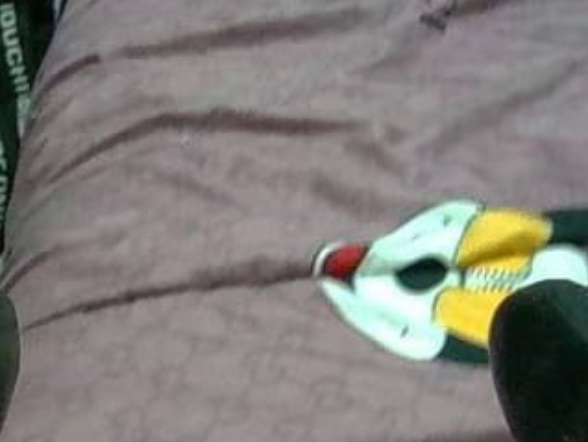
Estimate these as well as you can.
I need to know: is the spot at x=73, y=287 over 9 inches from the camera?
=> Yep.
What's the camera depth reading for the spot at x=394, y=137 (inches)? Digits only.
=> 15.3
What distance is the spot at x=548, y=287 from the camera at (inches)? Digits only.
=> 3.8
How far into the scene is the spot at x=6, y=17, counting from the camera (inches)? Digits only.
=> 39.4
